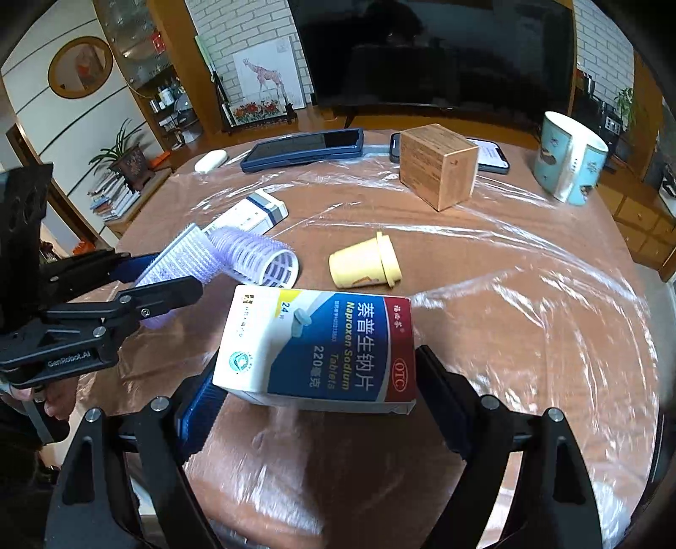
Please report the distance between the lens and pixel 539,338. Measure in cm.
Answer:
Roughly 13 cm from the viewpoint.
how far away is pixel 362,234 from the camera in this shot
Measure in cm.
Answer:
Depth: 21 cm.
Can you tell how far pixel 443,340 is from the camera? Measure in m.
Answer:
Close to 0.15 m.
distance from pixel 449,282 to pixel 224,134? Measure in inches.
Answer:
About 67 in apart.
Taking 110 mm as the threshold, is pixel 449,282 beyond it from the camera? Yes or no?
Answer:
Yes
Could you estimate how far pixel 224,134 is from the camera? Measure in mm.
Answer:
Estimated at 1370 mm.
